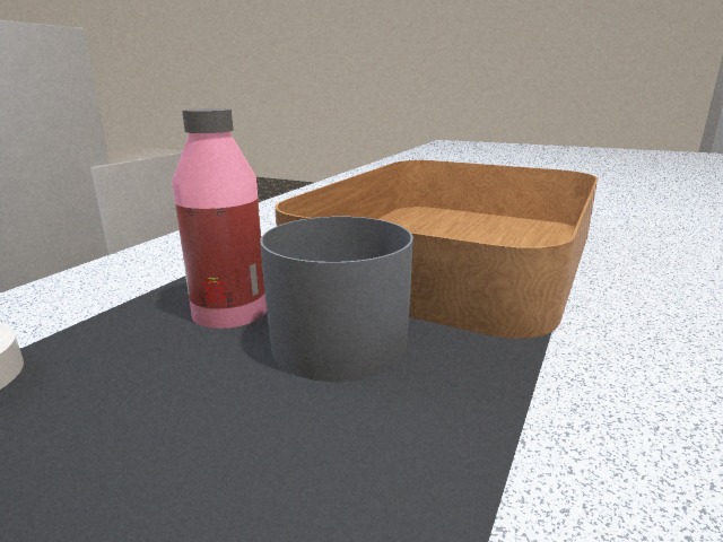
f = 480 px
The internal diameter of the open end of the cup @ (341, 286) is 3.4 inches.
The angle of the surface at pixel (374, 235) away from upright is 0 degrees.
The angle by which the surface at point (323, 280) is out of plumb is 0 degrees.
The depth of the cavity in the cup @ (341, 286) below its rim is 2.7 inches.
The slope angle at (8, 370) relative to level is 90 degrees.
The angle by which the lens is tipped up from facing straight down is 68 degrees.
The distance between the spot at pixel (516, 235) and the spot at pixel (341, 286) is 13.0 inches.
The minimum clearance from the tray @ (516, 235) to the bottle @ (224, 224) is 1.1 inches.
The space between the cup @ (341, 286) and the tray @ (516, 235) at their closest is 0.4 inches.
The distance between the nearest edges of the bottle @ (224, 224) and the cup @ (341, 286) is 0.9 inches.
